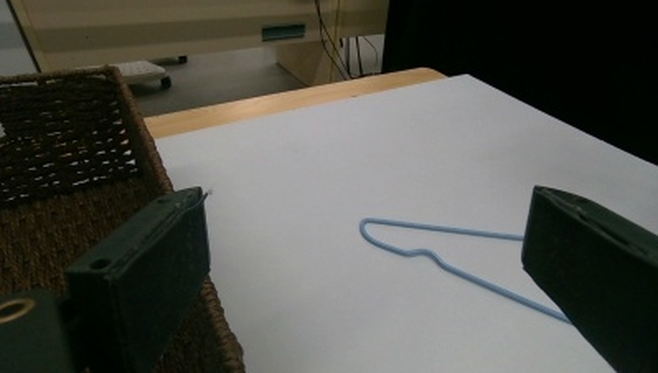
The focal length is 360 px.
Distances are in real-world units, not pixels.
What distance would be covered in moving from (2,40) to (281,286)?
4.246ft

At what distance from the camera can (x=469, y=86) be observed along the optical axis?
26.16 inches

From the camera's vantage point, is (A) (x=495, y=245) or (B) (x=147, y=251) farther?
(A) (x=495, y=245)

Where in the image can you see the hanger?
[441,251]

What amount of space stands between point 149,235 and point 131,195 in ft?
1.060

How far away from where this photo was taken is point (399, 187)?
0.411 m

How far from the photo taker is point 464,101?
2.003 ft

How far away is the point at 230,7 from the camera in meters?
1.370

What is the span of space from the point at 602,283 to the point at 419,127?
47.1 centimetres

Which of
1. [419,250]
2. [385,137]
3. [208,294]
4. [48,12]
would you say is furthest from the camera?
[48,12]

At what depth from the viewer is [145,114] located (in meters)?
1.570

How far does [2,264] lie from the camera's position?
0.279 meters

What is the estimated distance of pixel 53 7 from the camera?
3.540 feet

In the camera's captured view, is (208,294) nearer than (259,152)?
Yes

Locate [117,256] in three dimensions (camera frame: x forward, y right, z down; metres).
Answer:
(0.061, -0.036, 0.012)

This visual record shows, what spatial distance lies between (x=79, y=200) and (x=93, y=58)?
1.136 metres

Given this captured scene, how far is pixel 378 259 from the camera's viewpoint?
1.070 ft

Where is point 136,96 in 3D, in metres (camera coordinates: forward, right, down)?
(1.692, -0.919, -0.429)
